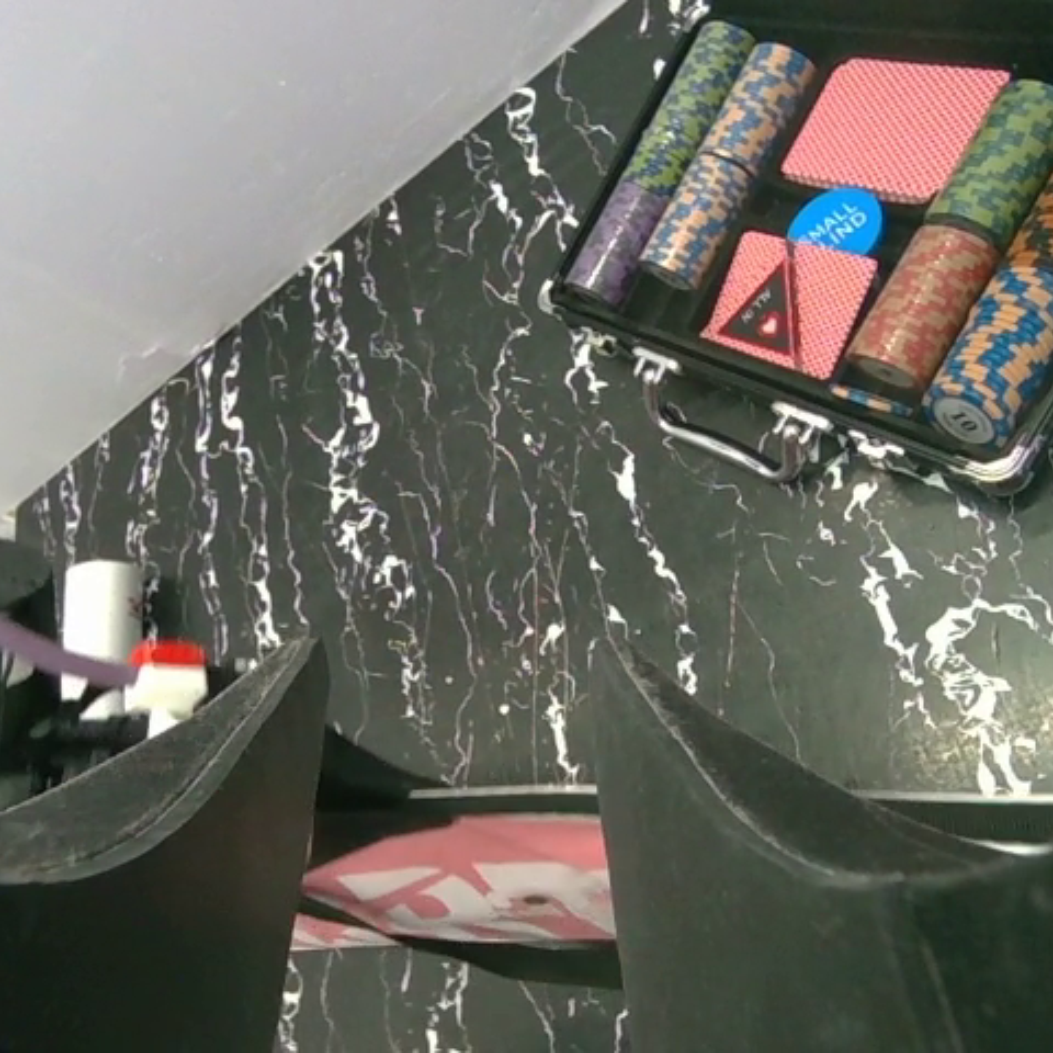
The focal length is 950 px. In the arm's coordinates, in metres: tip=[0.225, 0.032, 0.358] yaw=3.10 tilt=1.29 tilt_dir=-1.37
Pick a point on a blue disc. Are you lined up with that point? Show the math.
Blue disc: at (843, 218)
Spot straight below the gripper: (980, 799)
Gap right in the picture: about -0.012 m
Gap up in the picture: about 0.288 m
Picture right, in the arm's axes = (cos(yaw), sin(yaw)) = (cos(3.10), sin(3.10)) = (-0.999, 0.042)
Picture up, in the arm's axes = (-sin(yaw), cos(yaw)) = (-0.042, -0.999)
Move = gap right * picture right + gap up * picture up = -0.012 * (-0.999, 0.042) + 0.288 * (-0.042, -0.999) = (0.000, -0.288) m
New position = tip + move = (0.225, 0.032) + (0.000, -0.288) = (0.225, -0.256) m
Distance to move = sqrt(0.000^2 + (-0.288)^2) = 0.288 m
Lined up (within 0.02 m)? 0.288 >= 0.02, so no
